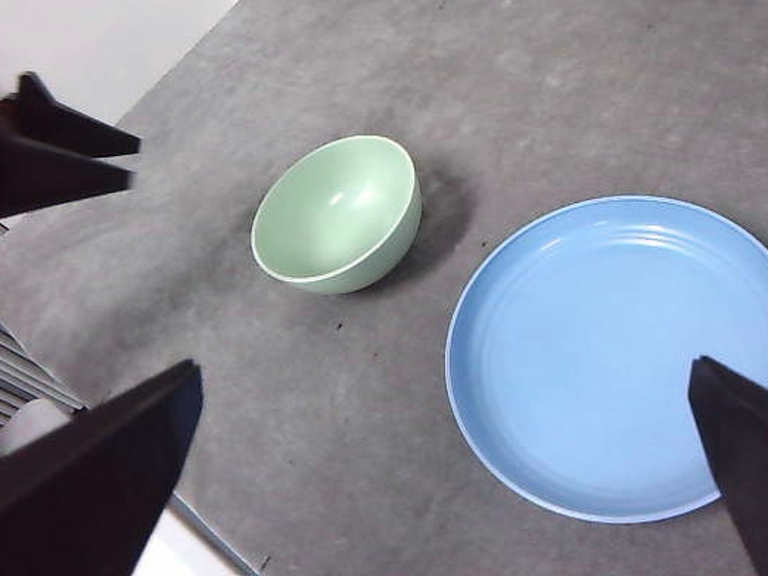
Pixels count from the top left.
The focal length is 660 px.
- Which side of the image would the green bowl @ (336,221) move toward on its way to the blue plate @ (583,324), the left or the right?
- Right.
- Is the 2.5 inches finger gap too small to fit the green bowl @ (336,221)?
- Yep.
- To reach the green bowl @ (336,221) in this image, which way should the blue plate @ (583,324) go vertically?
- Up.
